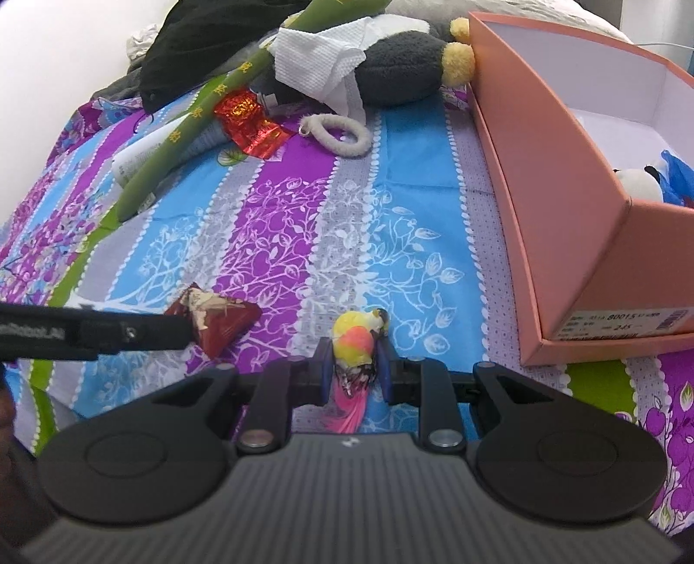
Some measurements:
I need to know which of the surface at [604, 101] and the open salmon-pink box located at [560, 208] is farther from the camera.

the surface at [604, 101]

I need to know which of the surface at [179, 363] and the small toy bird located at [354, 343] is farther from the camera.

the surface at [179, 363]

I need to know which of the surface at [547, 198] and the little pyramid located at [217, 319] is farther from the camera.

the little pyramid located at [217, 319]

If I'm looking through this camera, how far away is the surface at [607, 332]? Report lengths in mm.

119 mm

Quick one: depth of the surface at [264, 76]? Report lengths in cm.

32.4 cm

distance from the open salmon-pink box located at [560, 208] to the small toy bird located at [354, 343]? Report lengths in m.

0.107 m

